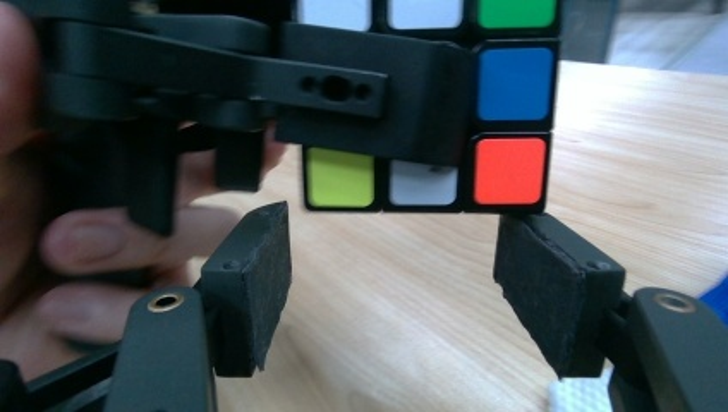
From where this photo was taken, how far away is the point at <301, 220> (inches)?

12.0in

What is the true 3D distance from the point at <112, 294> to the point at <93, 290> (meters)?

0.004m

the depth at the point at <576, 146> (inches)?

12.6in

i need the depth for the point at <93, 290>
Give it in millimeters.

96mm

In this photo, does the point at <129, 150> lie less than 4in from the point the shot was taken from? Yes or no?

Yes

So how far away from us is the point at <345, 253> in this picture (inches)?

10.5in

